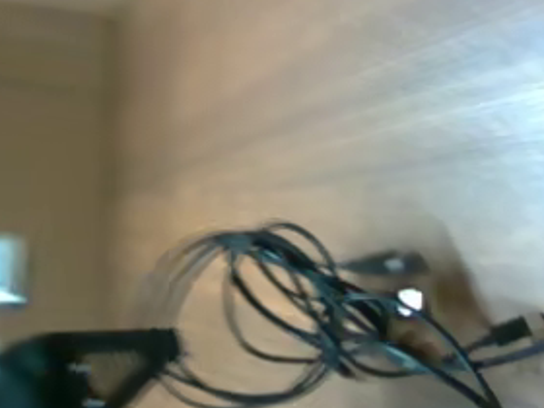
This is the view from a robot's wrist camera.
pixel column 37, row 18 camera depth = 92.5 cm
pixel column 350, row 340 camera depth = 38.0 cm
pixel column 478, row 53 camera depth = 31.8 cm
pixel column 381, row 368 camera depth = 37.5 cm
pixel column 74, row 375 camera depth = 33.7 cm
pixel column 372, row 339 camera depth = 36.4 cm
